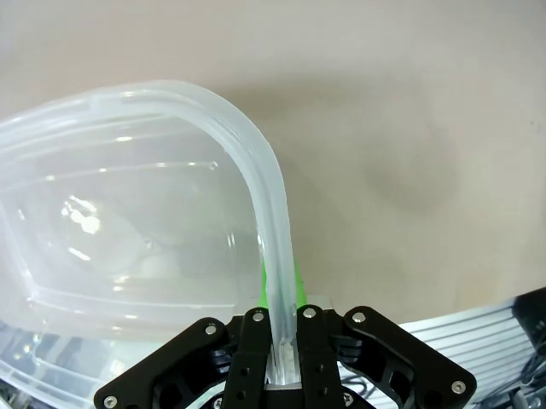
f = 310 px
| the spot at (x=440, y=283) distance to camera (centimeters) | 21 |
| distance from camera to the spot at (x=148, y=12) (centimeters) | 15 |
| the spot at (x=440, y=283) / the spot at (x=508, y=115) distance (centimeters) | 13 |
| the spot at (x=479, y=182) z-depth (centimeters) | 18 |
